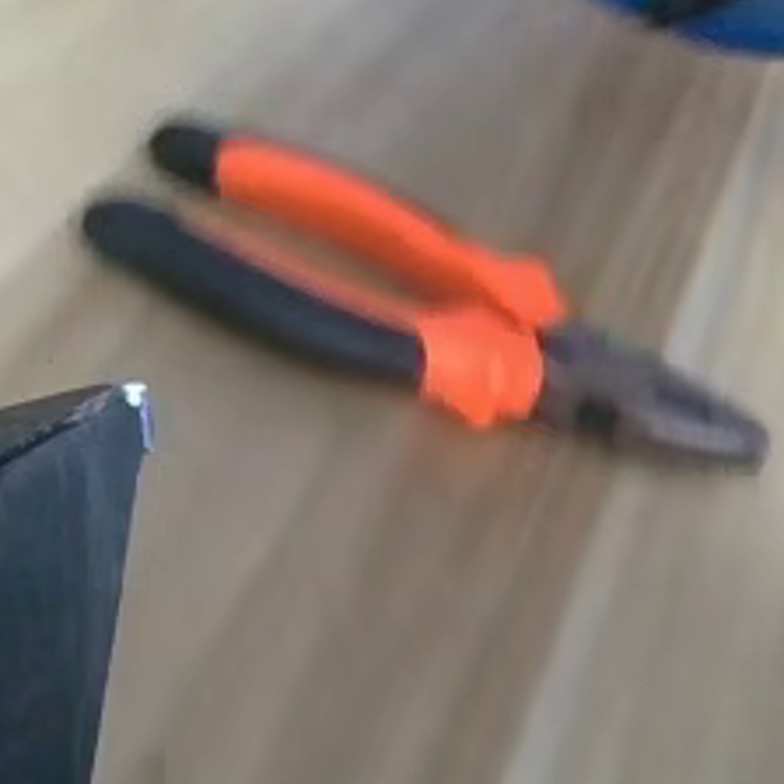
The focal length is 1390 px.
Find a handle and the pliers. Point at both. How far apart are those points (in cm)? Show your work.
Handle: pixel (295, 187), depth ≈ 32.2 cm
Pliers: pixel (488, 341), depth ≈ 30.1 cm
Difference across the image ≈ 5.7 cm
Depth difference = 32.2 − 30.1 = 2.1 cm
Total distance = √(difference across the image² + depth difference²) = √(5.7² + 2.1²) = 6.1 cm
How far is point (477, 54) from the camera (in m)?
0.417
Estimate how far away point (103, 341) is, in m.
0.292
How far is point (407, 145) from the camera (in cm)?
37.5
